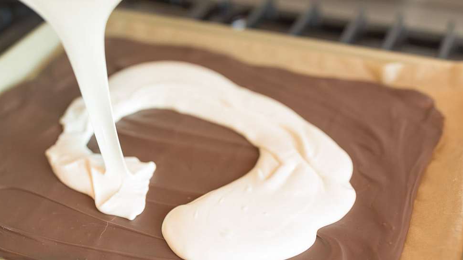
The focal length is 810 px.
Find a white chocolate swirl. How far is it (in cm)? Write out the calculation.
Pixel: (237, 206)
Edge pixels: (62, 118), (349, 208)
Size in pixels = sqrt((349 - 62)^2 + (208 - 118)^2) = 301 px
Real size ≈ 20.0 cm
Distance from the camera = focal length * real size / size in pixels = 810 * 20.0 / 301 = 53.8 cm
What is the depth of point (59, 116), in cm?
60.4
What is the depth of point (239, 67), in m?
0.64
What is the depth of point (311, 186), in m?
0.53
